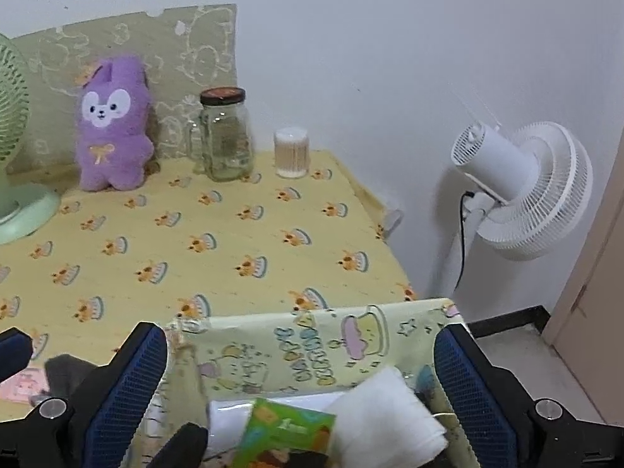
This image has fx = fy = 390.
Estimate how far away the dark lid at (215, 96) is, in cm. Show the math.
True size ≈ 6.9 cm
Opposite edges: (199, 97), (245, 95)
Size in pixels = √((245 − 199)² + (97 − 95)²) = 46 px
Depth = focal length × true size / size in pixels = 390 × 6.9 / 46 = 58.5 cm
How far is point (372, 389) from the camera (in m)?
0.241
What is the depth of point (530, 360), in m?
1.128
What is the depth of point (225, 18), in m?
0.583
